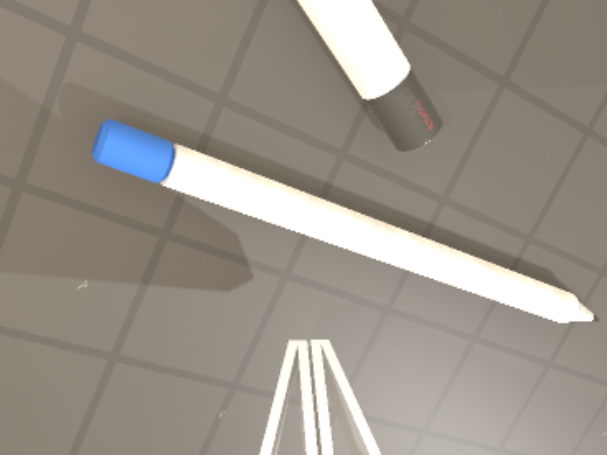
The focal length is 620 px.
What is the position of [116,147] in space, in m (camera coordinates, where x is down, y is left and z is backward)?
(-0.013, 0.031, -0.104)

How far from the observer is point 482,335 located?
0.158 metres

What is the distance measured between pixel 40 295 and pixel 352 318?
0.067 metres

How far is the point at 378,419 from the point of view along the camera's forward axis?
154mm

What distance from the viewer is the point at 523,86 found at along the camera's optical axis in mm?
139

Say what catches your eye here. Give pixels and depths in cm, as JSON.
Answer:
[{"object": "pen", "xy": [324, 220], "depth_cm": 12.2}, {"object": "battery", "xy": [362, 46], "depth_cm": 11.2}]

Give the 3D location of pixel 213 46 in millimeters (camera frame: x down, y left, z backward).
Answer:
(-32, 16, -112)

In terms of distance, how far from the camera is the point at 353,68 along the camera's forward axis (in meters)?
0.115

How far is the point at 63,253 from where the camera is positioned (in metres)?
0.113

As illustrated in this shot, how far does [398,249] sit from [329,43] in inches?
1.73

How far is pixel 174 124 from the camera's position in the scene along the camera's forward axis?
0.114m

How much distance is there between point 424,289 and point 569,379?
0.196 ft

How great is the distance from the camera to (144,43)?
0.108 metres

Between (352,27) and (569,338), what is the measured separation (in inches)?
4.23

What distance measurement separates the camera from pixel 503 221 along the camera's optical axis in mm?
149
